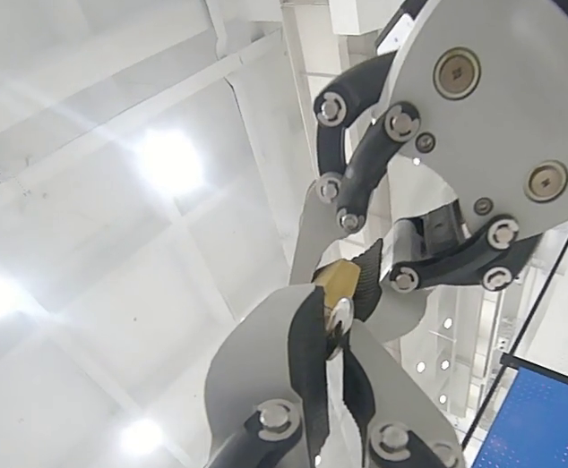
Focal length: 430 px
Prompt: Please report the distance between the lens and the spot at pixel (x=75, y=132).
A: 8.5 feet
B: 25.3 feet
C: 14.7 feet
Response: B

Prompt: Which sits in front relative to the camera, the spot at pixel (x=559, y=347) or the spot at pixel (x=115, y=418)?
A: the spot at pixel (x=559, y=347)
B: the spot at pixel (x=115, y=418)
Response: A

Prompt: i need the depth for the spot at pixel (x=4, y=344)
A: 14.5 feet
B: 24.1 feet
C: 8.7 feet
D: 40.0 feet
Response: B

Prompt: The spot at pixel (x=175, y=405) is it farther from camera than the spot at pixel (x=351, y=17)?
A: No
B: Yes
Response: B

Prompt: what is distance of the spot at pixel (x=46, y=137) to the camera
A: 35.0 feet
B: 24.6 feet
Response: B

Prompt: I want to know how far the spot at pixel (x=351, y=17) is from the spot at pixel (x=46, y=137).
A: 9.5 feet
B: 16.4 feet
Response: B

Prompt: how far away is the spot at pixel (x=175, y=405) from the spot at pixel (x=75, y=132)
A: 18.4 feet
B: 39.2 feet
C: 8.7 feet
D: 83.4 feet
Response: A

